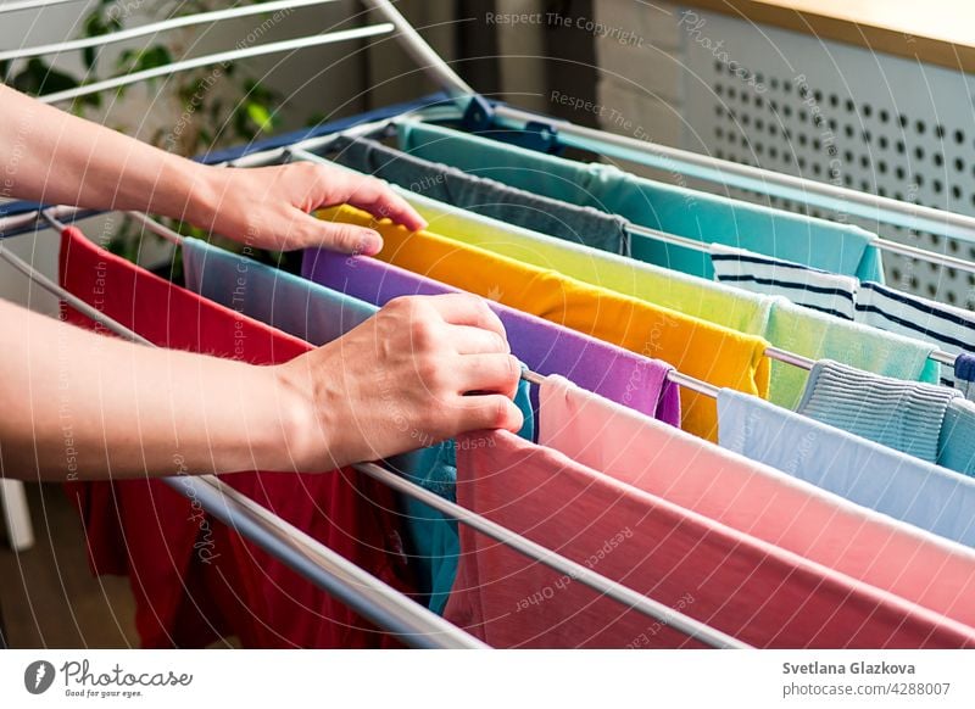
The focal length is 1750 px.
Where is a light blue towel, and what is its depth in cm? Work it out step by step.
Position in the image: (656, 206)
Edges: (400, 137), (882, 272)
Size in pixels = √((882 - 400)² + (272 - 137)²) = 501 px
True size ≈ 37.4 cm
Distance from the camera = focal length × true size / size in pixels = 1750 × 37.4 / 501 = 130.6 cm
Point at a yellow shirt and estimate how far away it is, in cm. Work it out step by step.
Position in the image: (586, 312)
Edges: (323, 210), (765, 385)
Size in pixels = √((765 - 323)² + (385 - 210)²) = 475 px
True size ≈ 31.3 cm
Distance from the camera = focal length × true size / size in pixels = 1750 × 31.3 / 475 = 115.3 cm
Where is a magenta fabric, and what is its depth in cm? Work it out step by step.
Position in the image: (522, 336)
Edges: (306, 252), (679, 398)
Size in pixels = √((679 - 306)² + (398 - 252)²) = 401 px
True size ≈ 25.9 cm
Distance from the camera = focal length × true size / size in pixels = 1750 × 25.9 / 401 = 113.0 cm
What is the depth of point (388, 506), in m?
1.181
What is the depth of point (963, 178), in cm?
171.9
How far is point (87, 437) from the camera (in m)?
0.947
